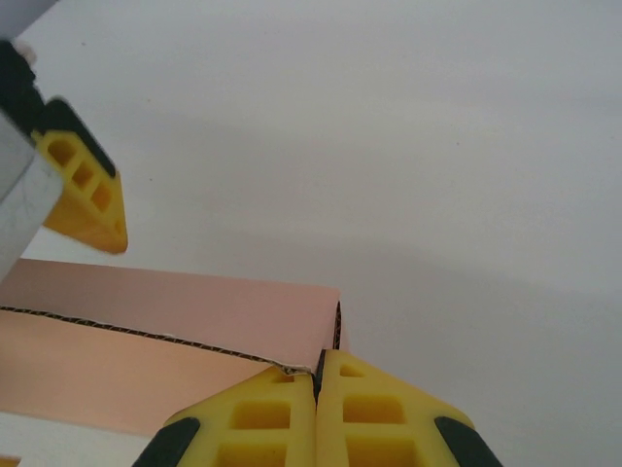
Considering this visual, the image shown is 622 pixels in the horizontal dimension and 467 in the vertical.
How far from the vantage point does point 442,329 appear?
0.20m

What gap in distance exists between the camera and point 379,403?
7.1cm

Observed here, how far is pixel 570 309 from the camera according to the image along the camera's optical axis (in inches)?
7.54

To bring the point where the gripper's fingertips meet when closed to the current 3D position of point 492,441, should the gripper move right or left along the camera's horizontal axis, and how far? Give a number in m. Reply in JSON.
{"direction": "right", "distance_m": 0.080}

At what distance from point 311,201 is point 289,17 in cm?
25.5

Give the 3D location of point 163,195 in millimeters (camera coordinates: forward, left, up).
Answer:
(304, 120, 30)

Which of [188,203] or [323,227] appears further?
[188,203]

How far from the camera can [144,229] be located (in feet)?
0.95

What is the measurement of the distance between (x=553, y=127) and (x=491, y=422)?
19.5 centimetres

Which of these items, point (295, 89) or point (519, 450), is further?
point (295, 89)

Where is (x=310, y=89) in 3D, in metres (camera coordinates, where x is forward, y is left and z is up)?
(0.334, 0.002, 0.127)

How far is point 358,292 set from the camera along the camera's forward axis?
0.731 ft

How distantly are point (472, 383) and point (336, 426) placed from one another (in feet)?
0.49

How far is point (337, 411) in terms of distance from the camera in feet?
0.22

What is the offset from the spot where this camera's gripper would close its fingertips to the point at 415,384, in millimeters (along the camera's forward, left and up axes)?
(96, -50, -40)

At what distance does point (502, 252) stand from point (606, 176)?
8.3cm

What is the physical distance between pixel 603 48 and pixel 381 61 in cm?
16.6

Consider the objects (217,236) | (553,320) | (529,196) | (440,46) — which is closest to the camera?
(553,320)

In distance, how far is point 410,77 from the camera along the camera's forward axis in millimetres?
313

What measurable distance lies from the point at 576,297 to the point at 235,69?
34.3cm

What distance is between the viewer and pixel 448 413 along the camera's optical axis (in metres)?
0.07

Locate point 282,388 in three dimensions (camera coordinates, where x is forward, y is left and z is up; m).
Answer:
(0.074, 0.006, -0.031)

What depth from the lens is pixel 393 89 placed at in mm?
309

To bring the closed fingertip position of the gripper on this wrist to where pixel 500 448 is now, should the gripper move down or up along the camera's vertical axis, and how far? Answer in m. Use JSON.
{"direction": "down", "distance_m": 0.060}

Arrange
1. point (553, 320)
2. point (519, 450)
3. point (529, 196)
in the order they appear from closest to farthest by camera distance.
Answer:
point (519, 450)
point (553, 320)
point (529, 196)

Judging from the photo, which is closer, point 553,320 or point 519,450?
point 519,450

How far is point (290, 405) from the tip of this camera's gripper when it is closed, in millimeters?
25
